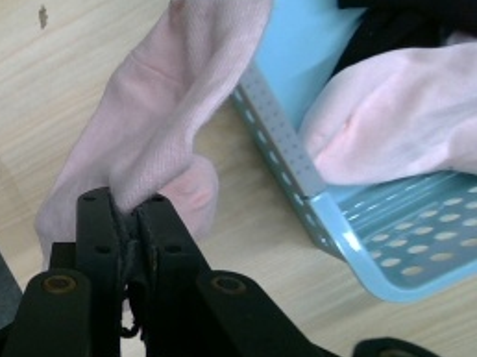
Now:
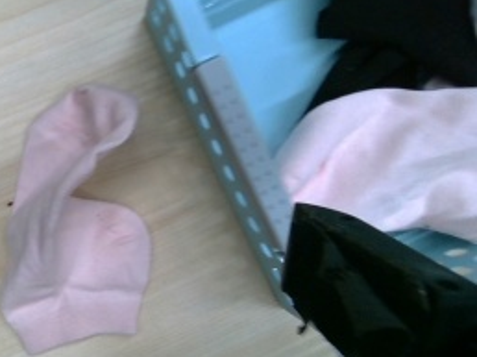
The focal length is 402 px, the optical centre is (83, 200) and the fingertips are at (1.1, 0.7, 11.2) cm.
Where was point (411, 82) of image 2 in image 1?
[433, 37]
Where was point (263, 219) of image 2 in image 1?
[289, 172]
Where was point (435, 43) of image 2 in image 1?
[452, 1]
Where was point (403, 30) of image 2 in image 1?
out of view
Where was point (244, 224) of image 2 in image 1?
[280, 179]
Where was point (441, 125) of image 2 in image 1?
[455, 77]
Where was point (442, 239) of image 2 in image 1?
[468, 178]
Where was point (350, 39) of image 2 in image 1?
[370, 6]
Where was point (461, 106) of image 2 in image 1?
[474, 58]
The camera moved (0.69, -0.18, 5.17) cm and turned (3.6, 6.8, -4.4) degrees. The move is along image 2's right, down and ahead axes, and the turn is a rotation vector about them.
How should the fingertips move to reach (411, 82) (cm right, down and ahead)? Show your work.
In image 1: (433, 37)
Lens distortion: small
With the camera's turn undone = (433, 37) rotated by (-3.6, -6.8, 4.4) degrees = (360, 101)
Disparity in x = 360 - 411 = -51 px
Pixels from centre = 360 - 83 = 277 px
Depth = (focal length * move right - pixels from centre * move ahead) / disparity = (402 * 0.69 - 277 * 5.17) / (-51) = (277.38 - 1432.09) / (-51) = -1154.71 / (-51) = 22.6 cm
Right of the camera: about 18.7 cm
Down from the camera: about -6.7 cm
Offset = (right, down, depth) - fingertips = (18.7, -6.7, 22.6) - (1.1, 0.7, 11.2) = (17.6, -7.4, 11.4) cm
Between the fingers? no
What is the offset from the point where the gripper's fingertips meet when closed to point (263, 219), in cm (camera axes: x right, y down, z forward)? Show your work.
In image 1: (289, 172)
Lens distortion: small
With the camera's turn undone = (289, 172) rotated by (-3.6, -6.8, 4.4) degrees = (232, 211)
Disparity in x = 232 - 263 = -31 px
Pixels from centre = 232 - 83 = 149 px
Depth = (focal length * move right - pixels from centre * move ahead) / disparity = (402 * 0.69 - 149 * 5.17) / (-31) = (277.38 - 770.33) / (-31) = -492.95 / (-31) = 15.9 cm
Right of the camera = (x - centre x) * depth / focal length = (263 - 83) * 15.9 / 402 = 7.1 cm
Down from the camera = (y - centre y) * depth / focal length = (219 - 200) * 15.9 / 402 = 0.8 cm
Offset = (right, down, depth) - fingertips = (7.1, 0.8, 15.9) - (1.1, 0.7, 11.2) = (6.0, 0.1, 4.7) cm
Between the fingers? no
